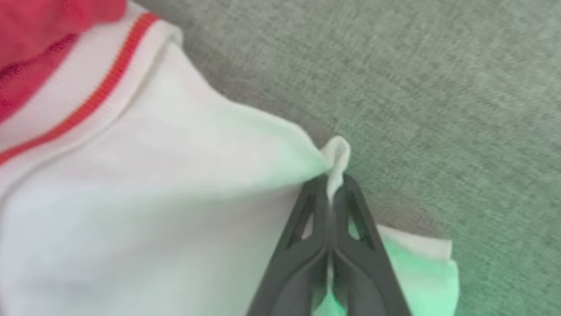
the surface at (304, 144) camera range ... 9 cm.
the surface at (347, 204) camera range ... 9 cm.
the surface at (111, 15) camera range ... 8 cm.
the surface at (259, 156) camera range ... 9 cm.
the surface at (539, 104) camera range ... 9 cm.
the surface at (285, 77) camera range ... 9 cm.
